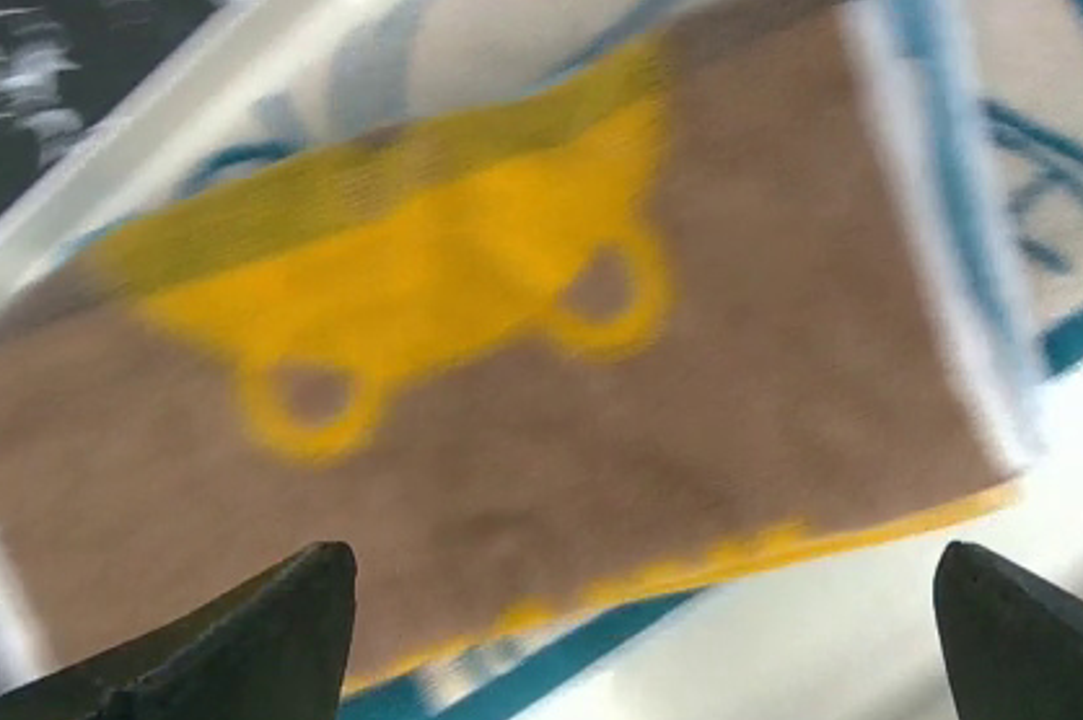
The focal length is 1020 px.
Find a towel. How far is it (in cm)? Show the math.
Pixel: (654, 325)
Edge pixels: (415, 122), (554, 619)
Size in pixels = sqrt((554 - 415)^2 + (619 - 122)^2) = 516 px
True size: about 12.8 cm
Distance = focal length * true size / size in pixels = 1020 * 12.8 / 516 = 25.3 cm
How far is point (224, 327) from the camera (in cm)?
24.9
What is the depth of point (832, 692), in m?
0.309
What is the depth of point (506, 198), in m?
0.243
